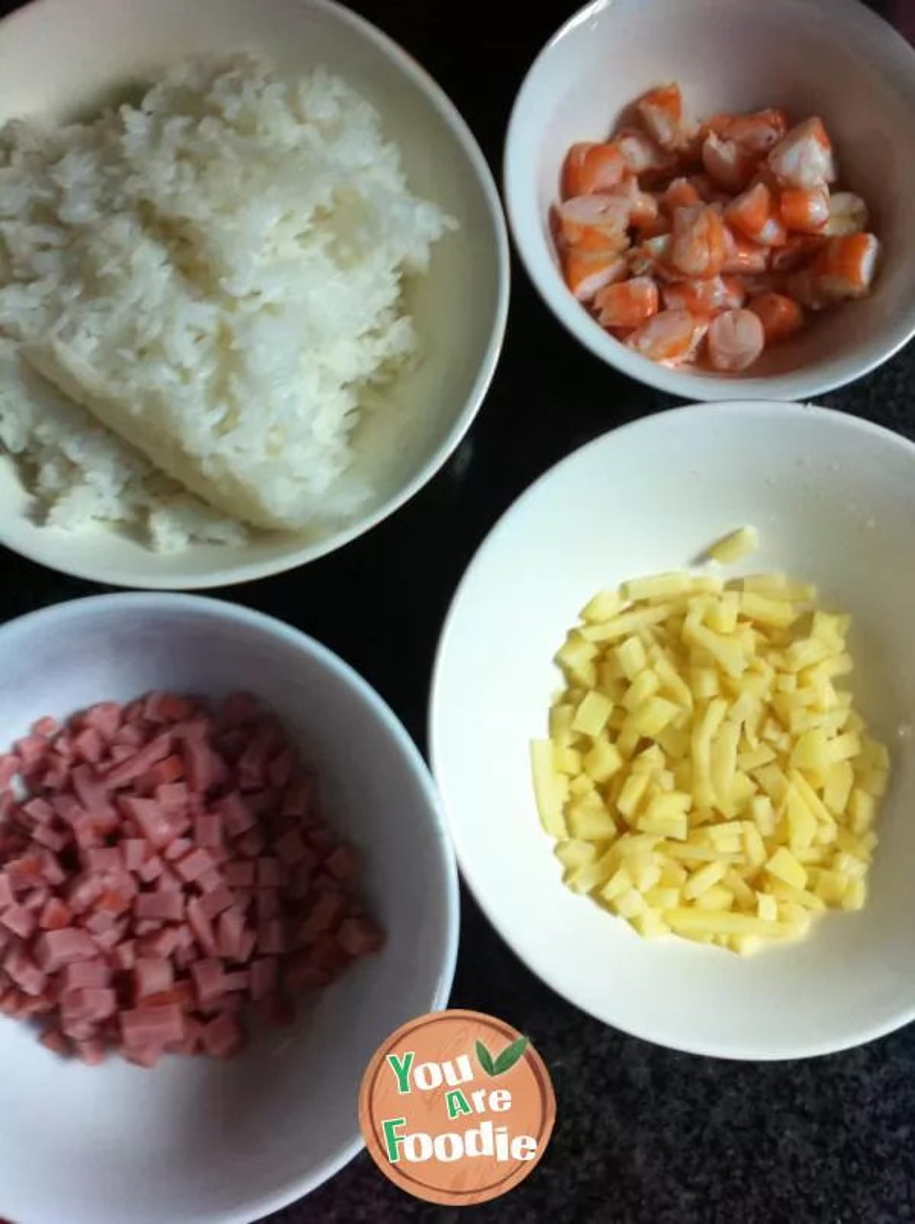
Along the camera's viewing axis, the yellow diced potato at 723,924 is 524 millimetres out.
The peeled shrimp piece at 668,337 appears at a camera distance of 550 millimetres.
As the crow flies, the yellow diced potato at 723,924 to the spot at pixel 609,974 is 36 millimetres.
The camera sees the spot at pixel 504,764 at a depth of 530 millimetres.
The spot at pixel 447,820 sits 500 millimetres from the camera.
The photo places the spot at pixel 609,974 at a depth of 513 millimetres.
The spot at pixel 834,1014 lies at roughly 512 millimetres from the camera.
